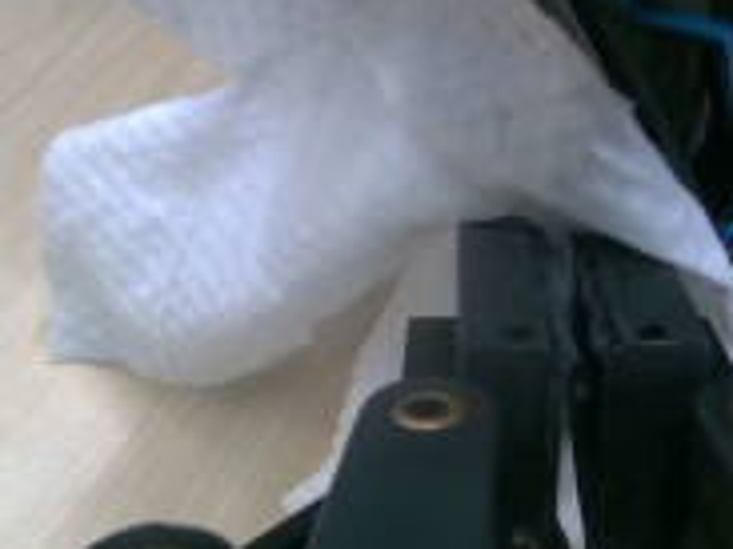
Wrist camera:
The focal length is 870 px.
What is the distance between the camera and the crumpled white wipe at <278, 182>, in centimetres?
11.5 centimetres
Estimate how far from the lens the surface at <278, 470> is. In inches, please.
5.6 inches
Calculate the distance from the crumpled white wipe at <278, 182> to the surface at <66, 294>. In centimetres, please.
4.5 centimetres
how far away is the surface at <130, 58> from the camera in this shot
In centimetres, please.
18.9 centimetres
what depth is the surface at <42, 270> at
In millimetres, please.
154 millimetres
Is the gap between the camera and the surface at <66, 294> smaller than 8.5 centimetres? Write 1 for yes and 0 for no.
0
